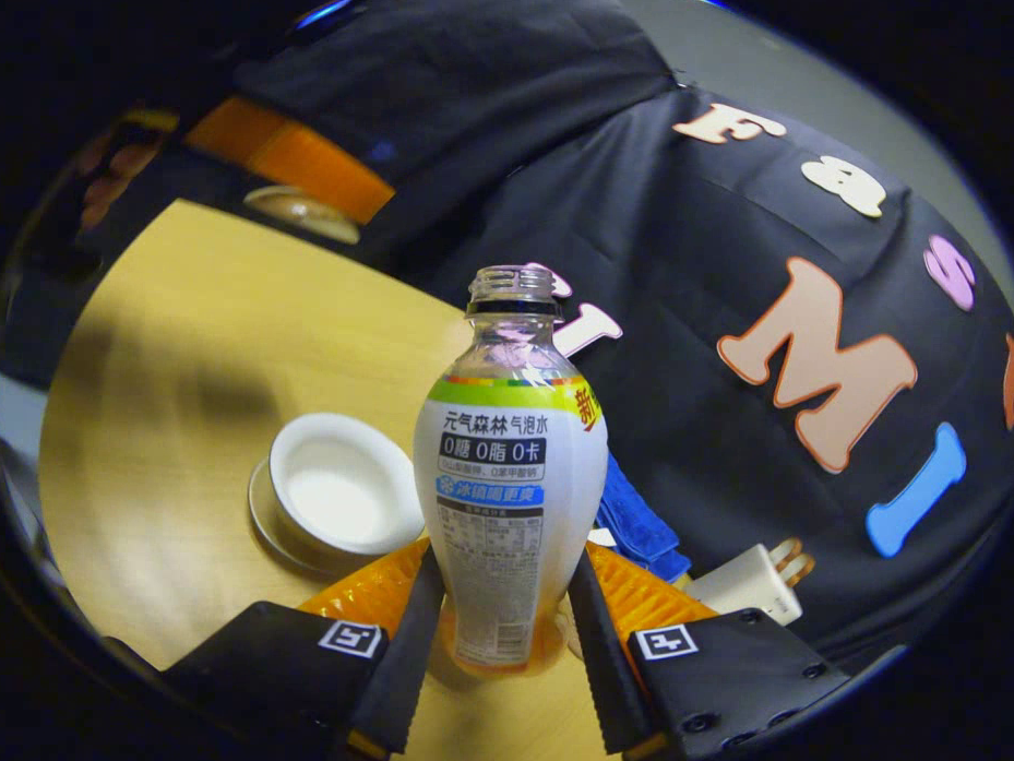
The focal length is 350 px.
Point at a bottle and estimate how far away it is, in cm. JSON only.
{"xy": [509, 426], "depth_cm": 8.9}
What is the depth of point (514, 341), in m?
0.108
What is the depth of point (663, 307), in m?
0.687
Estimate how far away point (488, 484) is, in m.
0.087
